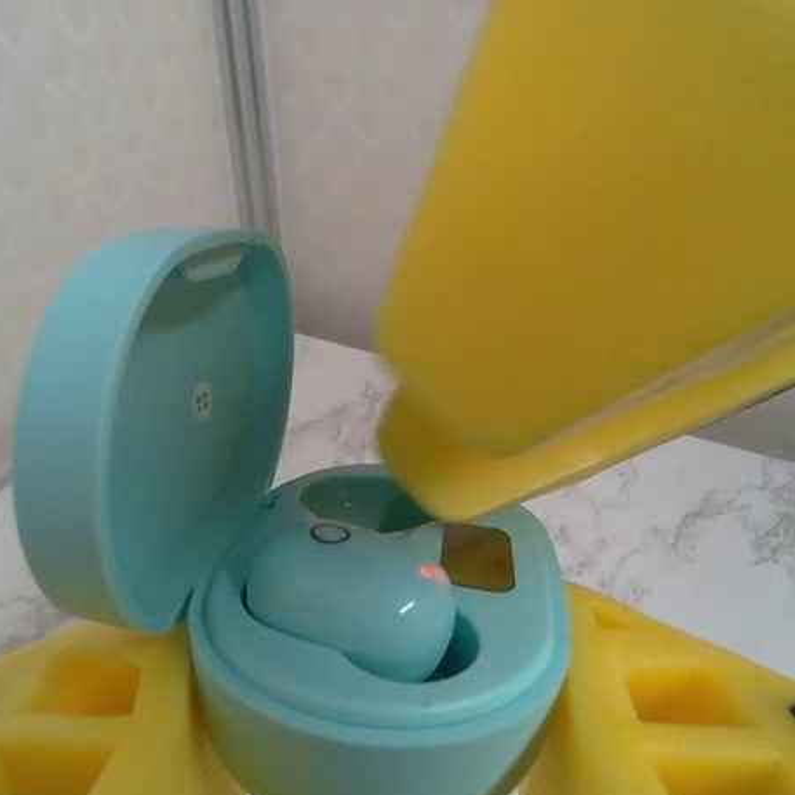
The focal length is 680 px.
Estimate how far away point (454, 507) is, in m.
0.07
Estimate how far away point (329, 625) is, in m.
0.06
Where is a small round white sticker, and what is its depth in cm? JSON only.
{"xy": [202, 395], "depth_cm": 8.7}
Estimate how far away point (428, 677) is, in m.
0.07
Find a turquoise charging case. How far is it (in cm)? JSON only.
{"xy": [153, 517], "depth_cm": 7.6}
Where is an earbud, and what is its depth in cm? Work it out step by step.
Location: (338, 587)
Opposite edges: (261, 548), (451, 635)
Size in the image = √((451 − 261)² + (635 − 548)²) = 209 px
Actual size ≈ 2.1 cm
Distance = focal length × actual size / size in the image = 680 × 2.1 / 209 = 6.8 cm
